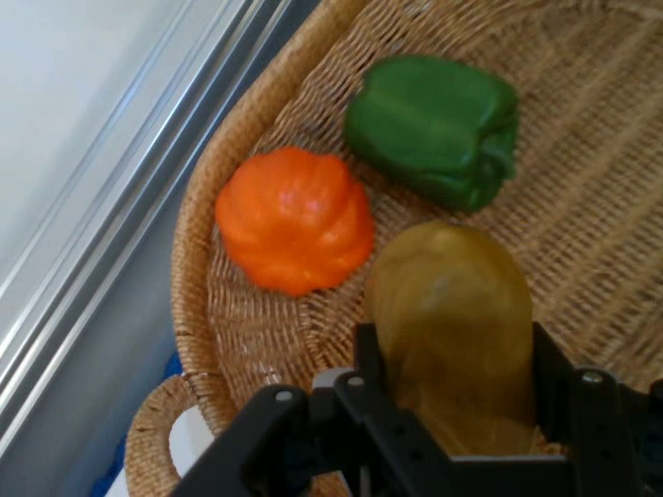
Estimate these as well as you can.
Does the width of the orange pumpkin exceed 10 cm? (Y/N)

N

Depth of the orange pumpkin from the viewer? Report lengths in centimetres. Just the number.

31.2

